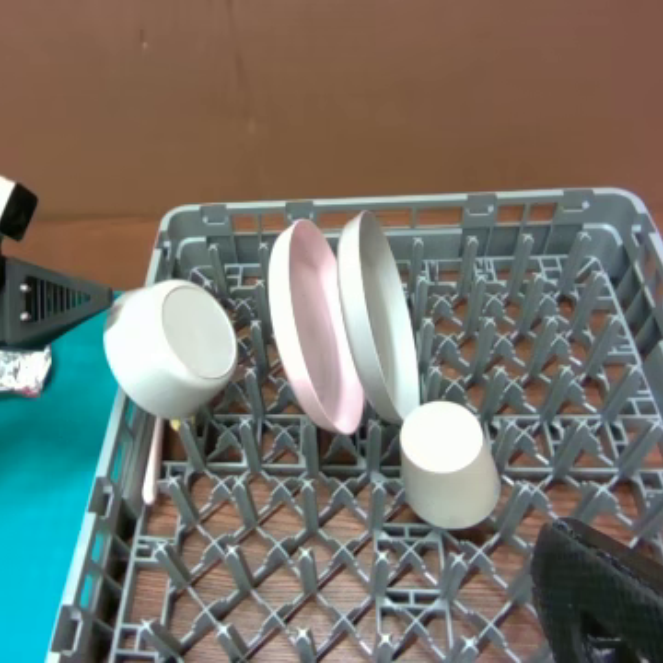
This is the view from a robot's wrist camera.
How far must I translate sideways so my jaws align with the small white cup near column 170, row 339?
64 millimetres to the left
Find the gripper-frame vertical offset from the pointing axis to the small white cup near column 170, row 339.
123 millimetres down
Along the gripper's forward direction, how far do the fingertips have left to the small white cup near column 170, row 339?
333 millimetres
